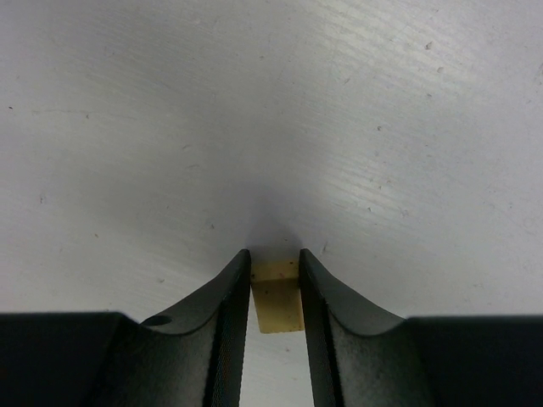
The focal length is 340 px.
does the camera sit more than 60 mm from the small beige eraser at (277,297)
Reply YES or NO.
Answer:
YES
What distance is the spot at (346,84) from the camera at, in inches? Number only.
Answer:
4.7
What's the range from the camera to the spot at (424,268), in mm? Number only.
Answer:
154
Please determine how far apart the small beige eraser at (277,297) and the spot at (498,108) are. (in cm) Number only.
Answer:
11.4
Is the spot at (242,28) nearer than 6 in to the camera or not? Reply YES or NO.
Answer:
YES
